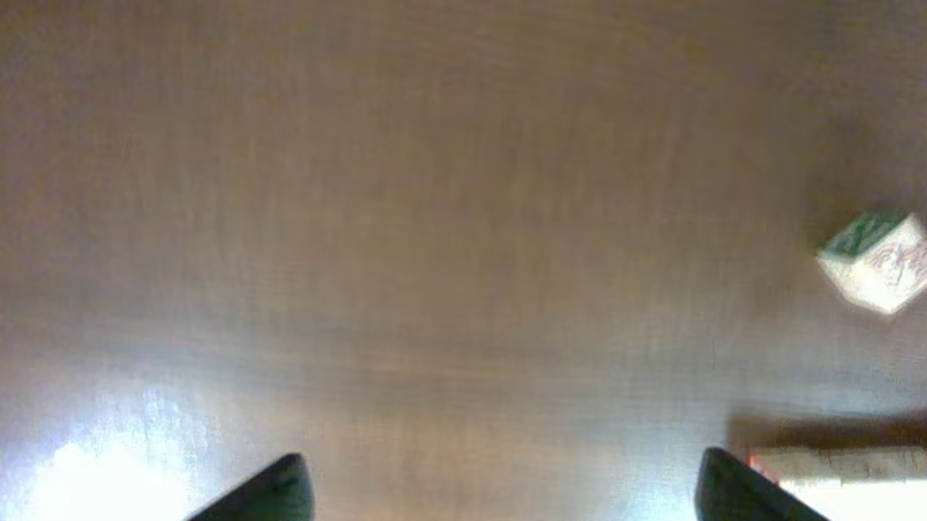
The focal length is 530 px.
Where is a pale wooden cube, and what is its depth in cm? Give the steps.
Pixel: (880, 260)
Opposite edges: (841, 292), (923, 229)
Size in the image = √((923 - 841)² + (292 - 229)²) = 103 px
Physical size ≈ 4.4 cm
Depth = focal length · physical size / size in the image = 530 · 4.4 / 103 = 22.6 cm
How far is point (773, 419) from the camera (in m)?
0.269
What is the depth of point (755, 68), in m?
0.232
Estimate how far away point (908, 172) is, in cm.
24.5
